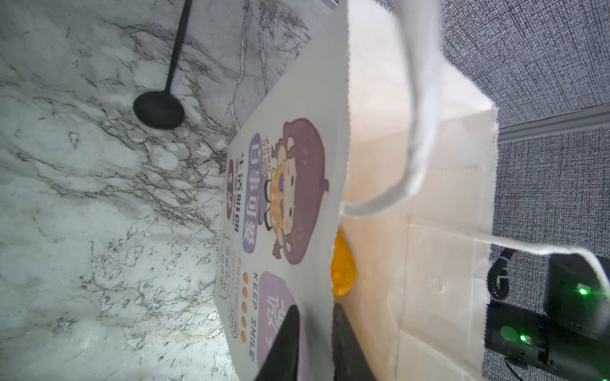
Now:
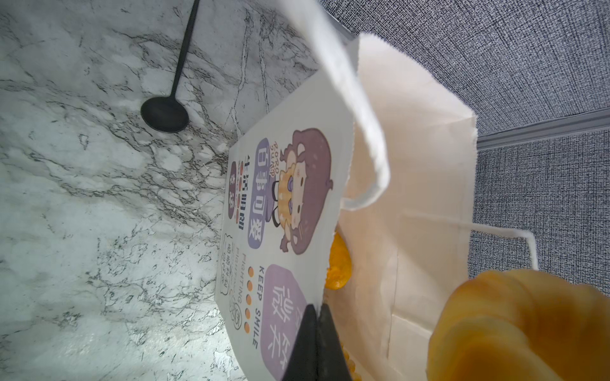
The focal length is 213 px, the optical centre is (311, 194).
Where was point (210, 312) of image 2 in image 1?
[210, 315]
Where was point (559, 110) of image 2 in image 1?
[575, 102]
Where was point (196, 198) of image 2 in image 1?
[194, 198]
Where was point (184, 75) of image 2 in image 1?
[179, 68]
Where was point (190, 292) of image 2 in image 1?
[188, 295]
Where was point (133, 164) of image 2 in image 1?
[127, 163]
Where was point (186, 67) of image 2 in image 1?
[181, 59]
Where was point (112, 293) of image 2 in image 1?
[108, 298]
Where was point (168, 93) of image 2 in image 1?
[162, 88]
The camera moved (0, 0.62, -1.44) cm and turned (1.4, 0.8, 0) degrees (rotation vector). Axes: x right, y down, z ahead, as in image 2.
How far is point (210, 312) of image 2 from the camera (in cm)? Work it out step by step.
Same point in image 1: (210, 315)
Lens distortion: small, but non-square pixels can throw off triangulation
Depth by eye ≈ 30.0 cm
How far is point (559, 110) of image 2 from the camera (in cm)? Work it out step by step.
Same point in image 1: (575, 102)
Lens distortion: small
Corrected for the turn = (575, 102) rotated by (-1.4, -0.8, 0) degrees = (565, 110)
Shift in x = 565 - 559 = 6 px, too small to triangulate
Depth by eye ≈ 56.5 cm
